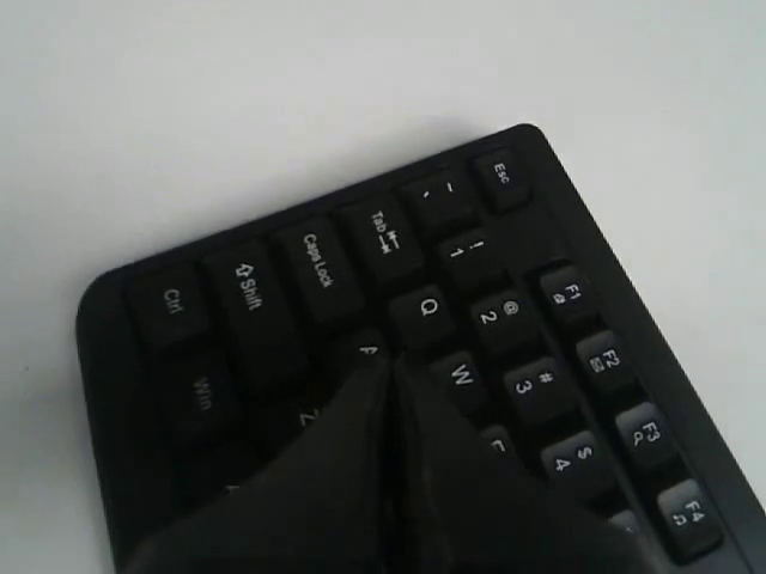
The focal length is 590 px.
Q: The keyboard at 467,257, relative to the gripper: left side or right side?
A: right
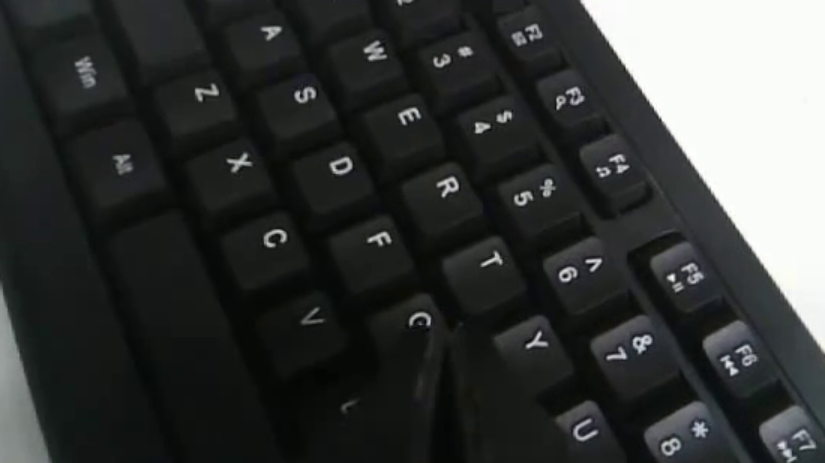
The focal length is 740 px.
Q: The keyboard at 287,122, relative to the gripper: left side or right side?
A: left
